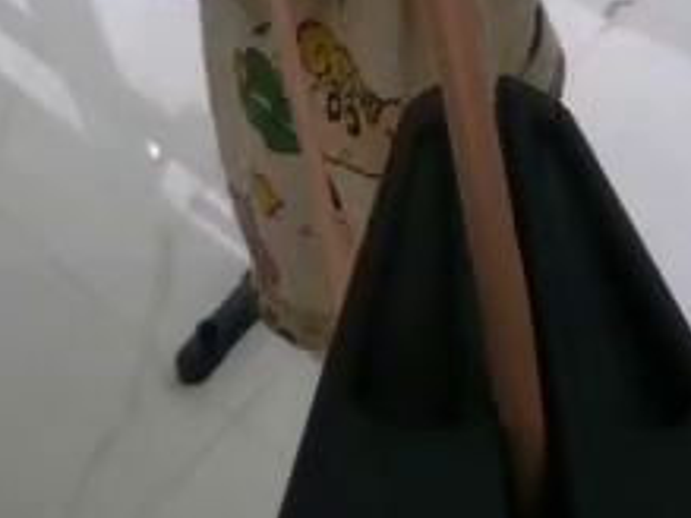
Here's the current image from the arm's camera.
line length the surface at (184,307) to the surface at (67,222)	21 cm
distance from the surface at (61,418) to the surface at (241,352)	22 cm
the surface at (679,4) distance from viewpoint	141 cm
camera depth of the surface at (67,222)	134 cm
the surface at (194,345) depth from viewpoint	120 cm
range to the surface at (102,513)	116 cm
